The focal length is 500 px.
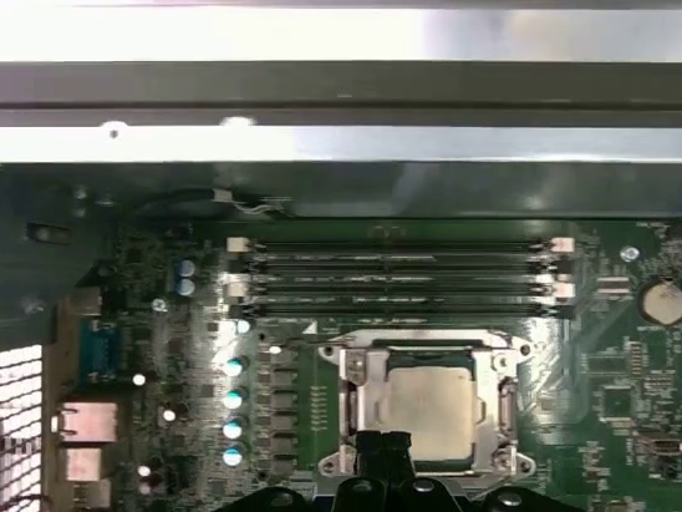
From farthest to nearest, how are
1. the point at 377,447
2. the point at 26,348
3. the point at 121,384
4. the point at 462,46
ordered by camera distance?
the point at 462,46 > the point at 121,384 > the point at 26,348 > the point at 377,447

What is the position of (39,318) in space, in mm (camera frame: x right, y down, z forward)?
(-122, 25, 200)

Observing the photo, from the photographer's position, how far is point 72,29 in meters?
0.268

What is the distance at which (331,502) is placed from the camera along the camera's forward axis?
0.111 m

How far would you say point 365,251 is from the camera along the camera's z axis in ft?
0.778

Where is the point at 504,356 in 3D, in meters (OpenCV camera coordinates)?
(0.077, 0.047, 0.229)

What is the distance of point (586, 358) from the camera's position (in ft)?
0.769

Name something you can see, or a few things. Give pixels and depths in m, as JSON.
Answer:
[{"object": "green board", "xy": [626, 383], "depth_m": 0.233}, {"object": "cpu cover", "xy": [504, 396], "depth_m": 0.229}]

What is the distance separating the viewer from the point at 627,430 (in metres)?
0.232

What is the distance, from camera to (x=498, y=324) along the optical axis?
0.235 meters

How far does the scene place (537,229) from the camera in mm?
236

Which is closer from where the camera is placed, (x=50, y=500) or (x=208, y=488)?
(x=50, y=500)

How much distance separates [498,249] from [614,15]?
5.95 inches

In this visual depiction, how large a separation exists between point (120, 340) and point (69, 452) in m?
0.053

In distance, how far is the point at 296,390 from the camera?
0.773 feet

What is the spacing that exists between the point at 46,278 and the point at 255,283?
8.8 cm

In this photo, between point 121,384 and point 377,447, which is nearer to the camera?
point 377,447

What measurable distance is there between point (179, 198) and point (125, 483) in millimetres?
145
